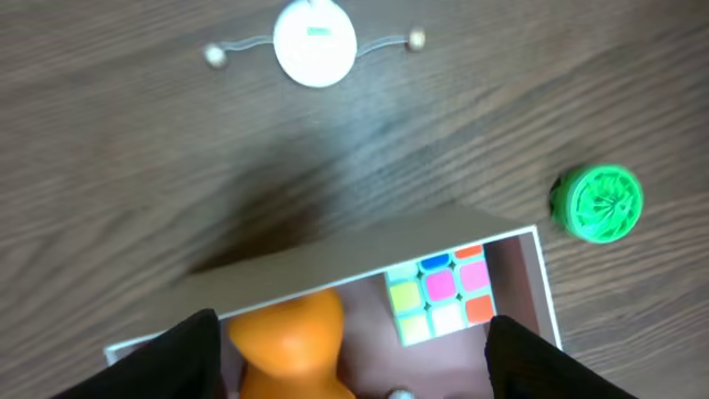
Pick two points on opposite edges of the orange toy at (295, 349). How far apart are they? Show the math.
True span ≈ 5.2 cm
Endpoints: (244, 355), (340, 344)
Apparent span = √((340 - 244)² + (355 - 344)²) = 97 px
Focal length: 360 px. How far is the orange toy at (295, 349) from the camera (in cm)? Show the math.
Depth = focal length · true span / apparent span = 360 · 5.2 / 97 = 19.3 cm
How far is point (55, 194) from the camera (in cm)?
22.6
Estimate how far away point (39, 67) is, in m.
0.22
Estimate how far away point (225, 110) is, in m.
0.23
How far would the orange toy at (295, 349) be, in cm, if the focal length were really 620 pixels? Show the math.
Depth = focal length · true span / apparent span = 620 · 5.2 / 97 = 33.2 cm
